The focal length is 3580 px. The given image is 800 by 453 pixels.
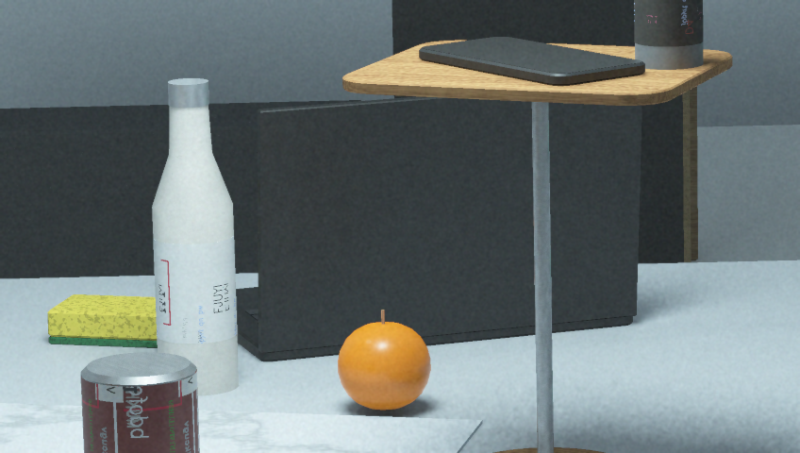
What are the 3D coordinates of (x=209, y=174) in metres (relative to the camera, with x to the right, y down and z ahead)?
(-0.140, -0.039, 2.631)

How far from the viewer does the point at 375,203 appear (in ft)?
8.979

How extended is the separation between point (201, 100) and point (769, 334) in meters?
0.501

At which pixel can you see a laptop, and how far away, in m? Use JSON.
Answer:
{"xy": [437, 222], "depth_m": 2.758}

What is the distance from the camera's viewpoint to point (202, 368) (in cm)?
264.5

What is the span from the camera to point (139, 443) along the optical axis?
2249 millimetres

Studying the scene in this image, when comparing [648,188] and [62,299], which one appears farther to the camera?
[648,188]

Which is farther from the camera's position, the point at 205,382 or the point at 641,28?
the point at 205,382

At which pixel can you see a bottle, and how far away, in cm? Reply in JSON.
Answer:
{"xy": [195, 246], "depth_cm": 262.6}

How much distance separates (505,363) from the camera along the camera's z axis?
2725 millimetres

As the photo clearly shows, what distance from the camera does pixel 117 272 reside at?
4456mm

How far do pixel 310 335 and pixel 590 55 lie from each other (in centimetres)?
50.7

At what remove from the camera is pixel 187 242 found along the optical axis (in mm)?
2626

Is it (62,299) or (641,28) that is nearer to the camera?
(641,28)

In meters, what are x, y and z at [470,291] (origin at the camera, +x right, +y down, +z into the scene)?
(0.055, 0.050, 2.783)

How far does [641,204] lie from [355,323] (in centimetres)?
144.7

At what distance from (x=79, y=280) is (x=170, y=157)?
17.15 inches

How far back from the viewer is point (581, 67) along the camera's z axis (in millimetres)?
2275

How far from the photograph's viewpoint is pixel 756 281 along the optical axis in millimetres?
2983
